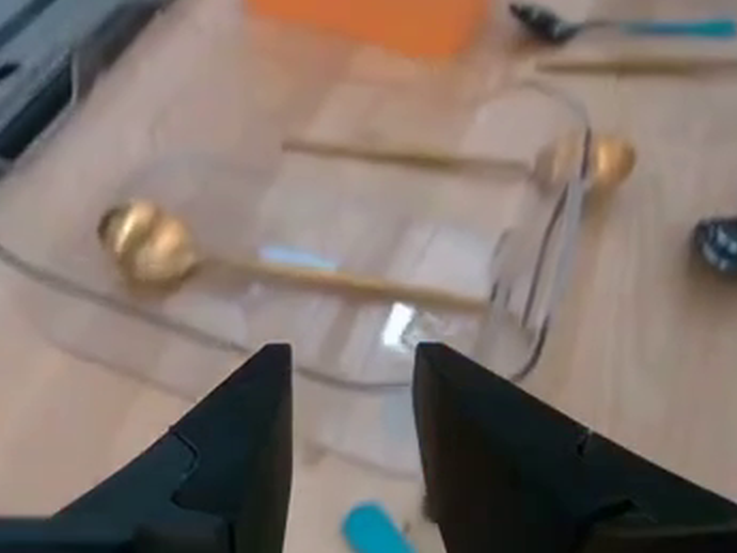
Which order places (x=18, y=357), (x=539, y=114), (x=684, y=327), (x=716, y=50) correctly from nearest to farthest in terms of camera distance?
(x=18, y=357)
(x=684, y=327)
(x=539, y=114)
(x=716, y=50)

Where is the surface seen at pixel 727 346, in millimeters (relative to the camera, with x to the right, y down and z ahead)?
(178, 35, 369)

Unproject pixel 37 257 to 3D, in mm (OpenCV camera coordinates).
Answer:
(-187, -11, 371)

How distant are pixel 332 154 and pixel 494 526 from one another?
0.373 m

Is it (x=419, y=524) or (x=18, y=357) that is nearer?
(x=419, y=524)

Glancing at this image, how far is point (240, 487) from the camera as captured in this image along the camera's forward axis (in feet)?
0.203

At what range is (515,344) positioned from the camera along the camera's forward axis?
0.361 metres

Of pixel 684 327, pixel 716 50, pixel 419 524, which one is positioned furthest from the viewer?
pixel 716 50

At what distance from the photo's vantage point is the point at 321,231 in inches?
15.60

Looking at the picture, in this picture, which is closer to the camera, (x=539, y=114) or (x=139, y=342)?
(x=139, y=342)

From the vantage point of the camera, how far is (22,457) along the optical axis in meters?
0.304

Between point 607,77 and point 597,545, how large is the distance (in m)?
0.484

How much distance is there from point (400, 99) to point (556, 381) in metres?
0.217

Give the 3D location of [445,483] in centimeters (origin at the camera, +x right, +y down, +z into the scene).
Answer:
(1.0, 2.7, 9.1)

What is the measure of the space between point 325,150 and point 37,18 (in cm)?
178.8

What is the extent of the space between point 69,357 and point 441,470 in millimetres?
293

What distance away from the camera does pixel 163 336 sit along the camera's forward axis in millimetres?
348

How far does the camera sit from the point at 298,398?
0.334 meters

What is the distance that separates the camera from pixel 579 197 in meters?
0.421

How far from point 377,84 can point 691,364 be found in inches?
10.17

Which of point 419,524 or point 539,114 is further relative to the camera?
point 539,114

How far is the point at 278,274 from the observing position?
376 mm

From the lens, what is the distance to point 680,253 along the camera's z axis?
0.404 metres
